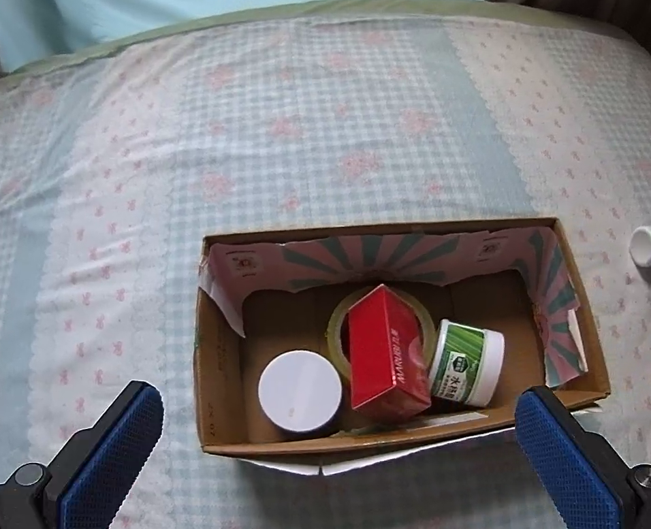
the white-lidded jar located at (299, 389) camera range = 13in
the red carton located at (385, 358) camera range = 12in
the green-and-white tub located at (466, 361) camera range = 12in
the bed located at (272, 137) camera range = 20in
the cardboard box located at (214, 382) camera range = 12in
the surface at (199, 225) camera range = 18in
